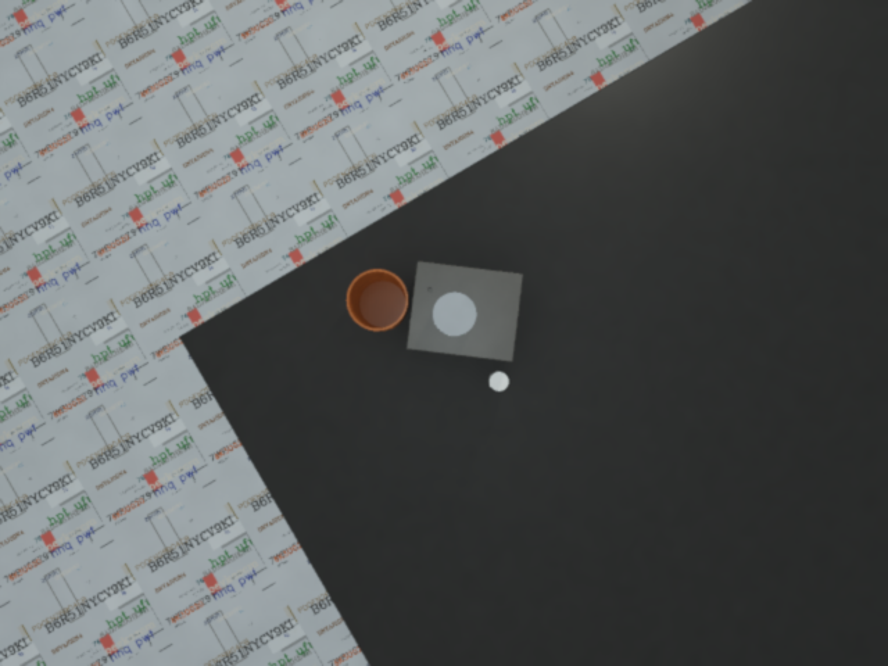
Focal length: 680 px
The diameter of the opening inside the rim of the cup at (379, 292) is 62mm.
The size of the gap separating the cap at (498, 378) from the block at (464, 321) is 14mm.
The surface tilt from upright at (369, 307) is 89 deg.
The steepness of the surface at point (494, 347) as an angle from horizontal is 0 deg.
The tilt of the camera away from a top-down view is 2 deg.
